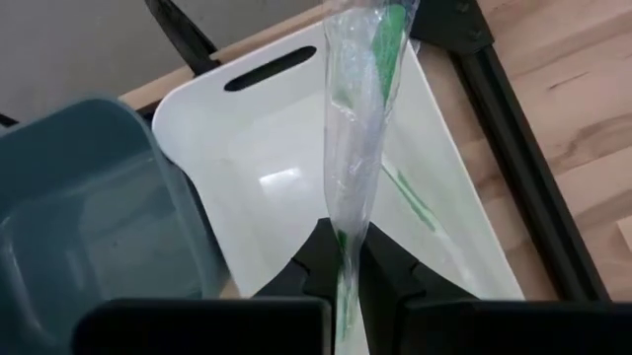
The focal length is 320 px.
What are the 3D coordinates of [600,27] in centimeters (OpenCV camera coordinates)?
(20.2, -10.7, 22.4)

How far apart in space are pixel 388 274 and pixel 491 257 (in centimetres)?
11.0

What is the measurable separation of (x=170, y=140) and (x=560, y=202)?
241 millimetres

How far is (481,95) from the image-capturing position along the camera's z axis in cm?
21.3

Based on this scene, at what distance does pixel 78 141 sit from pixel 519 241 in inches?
11.86

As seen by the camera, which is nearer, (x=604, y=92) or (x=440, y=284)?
(x=440, y=284)

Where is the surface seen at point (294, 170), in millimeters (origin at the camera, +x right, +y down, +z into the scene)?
(-16, -7, 240)

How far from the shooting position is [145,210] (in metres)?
0.246

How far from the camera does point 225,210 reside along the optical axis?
0.222 metres

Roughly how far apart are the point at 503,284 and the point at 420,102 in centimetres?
9.7

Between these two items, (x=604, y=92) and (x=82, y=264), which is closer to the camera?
(x=604, y=92)

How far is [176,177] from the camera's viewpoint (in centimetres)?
17.1

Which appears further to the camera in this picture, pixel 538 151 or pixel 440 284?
pixel 538 151

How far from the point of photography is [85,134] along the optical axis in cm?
19.3

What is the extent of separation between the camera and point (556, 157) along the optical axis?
225 mm

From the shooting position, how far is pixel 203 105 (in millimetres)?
173

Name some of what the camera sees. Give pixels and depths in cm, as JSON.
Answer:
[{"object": "white plastic bin", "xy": [286, 187], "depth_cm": 24.1}, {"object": "dark teal plastic bin", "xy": [89, 206], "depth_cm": 25.1}]

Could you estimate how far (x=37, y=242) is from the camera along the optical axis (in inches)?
9.99
